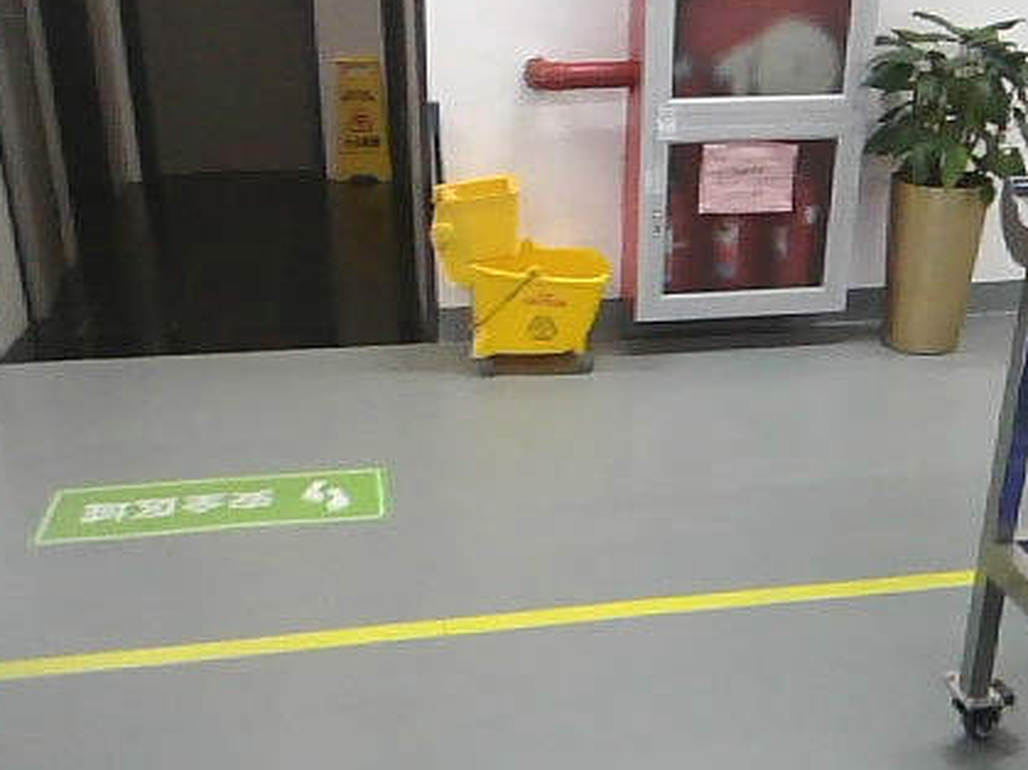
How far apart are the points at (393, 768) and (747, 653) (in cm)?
72.5
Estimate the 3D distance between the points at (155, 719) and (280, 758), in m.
0.27
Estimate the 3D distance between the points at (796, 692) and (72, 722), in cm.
128.3
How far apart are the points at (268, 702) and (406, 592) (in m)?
0.41
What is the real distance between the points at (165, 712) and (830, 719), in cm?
118.9
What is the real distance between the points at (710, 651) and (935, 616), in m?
0.49
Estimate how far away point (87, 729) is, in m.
2.10
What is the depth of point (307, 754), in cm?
206.4
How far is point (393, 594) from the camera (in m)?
2.51
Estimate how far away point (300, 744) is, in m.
2.09
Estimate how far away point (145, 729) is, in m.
2.11
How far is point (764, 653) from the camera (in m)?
2.30
